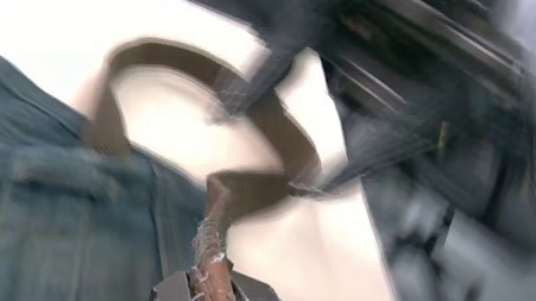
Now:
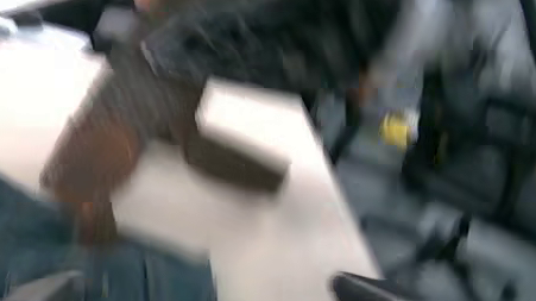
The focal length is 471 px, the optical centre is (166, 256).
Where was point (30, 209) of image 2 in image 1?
[39, 106]
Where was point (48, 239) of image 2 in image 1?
[54, 138]
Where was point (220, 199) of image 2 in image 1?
[230, 136]
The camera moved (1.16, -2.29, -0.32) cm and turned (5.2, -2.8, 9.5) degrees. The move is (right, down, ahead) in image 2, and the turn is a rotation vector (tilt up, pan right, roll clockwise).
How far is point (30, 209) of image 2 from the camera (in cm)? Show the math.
Match in image 1: (39, 106)
Lens distortion: small
Without the rotation = (39, 106) rotated by (-5.2, 2.8, -9.5) degrees = (47, 173)
Parallax in y = 173 - 209 = -36 px
Pixels from centre = 173 - 256 = -83 px
Depth = (focal length · move down - pixels from centre · move ahead) / parallax = (471 · (-2.29) - (-83) · (-0.32)) / (-36) = (-1078.59 - 26.56) / (-36) = -1105.15 / (-36) = 30.7 cm
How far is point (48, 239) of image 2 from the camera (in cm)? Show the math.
Match in image 1: (54, 138)
Lens distortion: small
Without the rotation = (54, 138) rotated by (-5.2, 2.8, -9.5) degrees = (66, 201)
Parallax in y = 201 - 239 = -38 px
Pixels from centre = 201 - 256 = -55 px
Depth = (focal length · move down - pixels from centre · move ahead) / parallax = (471 · (-2.29) - (-55) · (-0.32)) / (-38) = (-1078.59 - 17.6) / (-38) = -1096.19 / (-38) = 28.8 cm
